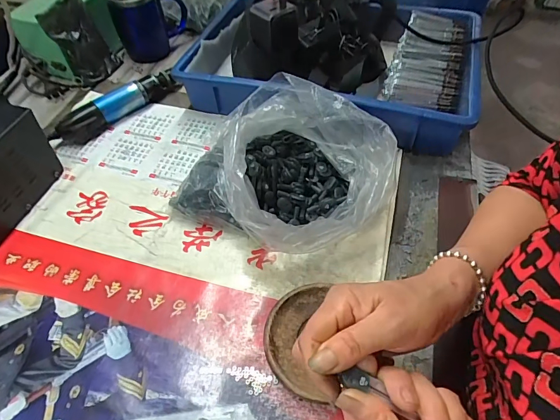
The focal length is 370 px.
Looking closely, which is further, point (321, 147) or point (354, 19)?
point (354, 19)

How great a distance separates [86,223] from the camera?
1.537 feet

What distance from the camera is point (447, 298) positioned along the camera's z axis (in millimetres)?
265

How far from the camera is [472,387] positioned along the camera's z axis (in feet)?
0.979

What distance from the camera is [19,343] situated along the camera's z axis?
37.9cm

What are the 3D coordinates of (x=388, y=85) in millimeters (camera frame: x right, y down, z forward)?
(166, -189, 557)

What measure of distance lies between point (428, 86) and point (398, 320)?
1.344 feet

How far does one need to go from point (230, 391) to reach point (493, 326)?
235mm

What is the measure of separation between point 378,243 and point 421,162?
15.9cm

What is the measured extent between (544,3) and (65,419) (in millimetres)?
2542

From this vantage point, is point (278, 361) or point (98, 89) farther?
point (98, 89)

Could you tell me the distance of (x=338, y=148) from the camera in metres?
0.454

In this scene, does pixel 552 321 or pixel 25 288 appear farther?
pixel 25 288

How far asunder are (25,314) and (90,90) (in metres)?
0.388

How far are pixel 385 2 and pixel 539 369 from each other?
609mm

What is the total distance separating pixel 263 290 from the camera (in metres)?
0.407

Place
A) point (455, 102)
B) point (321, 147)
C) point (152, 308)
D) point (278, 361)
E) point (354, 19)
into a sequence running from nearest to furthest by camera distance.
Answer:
point (278, 361) < point (152, 308) < point (321, 147) < point (455, 102) < point (354, 19)

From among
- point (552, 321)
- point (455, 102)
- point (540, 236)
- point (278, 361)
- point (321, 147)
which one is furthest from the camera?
point (455, 102)

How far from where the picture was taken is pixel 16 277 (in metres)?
0.423

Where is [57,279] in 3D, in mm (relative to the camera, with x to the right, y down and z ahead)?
(-256, 80, 422)

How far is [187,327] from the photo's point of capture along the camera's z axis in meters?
0.387

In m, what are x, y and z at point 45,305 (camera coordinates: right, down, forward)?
(-0.257, 0.105, 0.402)

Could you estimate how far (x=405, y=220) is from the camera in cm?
45.3
